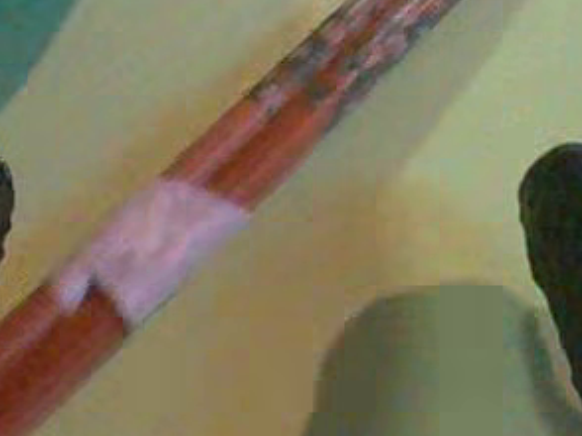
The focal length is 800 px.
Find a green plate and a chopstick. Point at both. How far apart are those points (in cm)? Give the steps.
Green plate: at (337, 425), depth ≈ 10.4 cm
Chopstick: at (70, 326), depth ≈ 10.5 cm
Offset across the image ≈ 3.7 cm
Depth offset = 10.5 − 10.4 = 0.1 cm
Straight-line distance = √(offset across the image² + depth offset²) = √(3.7² + 0.1²) = 3.7 cm
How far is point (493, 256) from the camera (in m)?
0.113
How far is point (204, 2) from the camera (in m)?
0.141
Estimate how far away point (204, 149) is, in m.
0.118
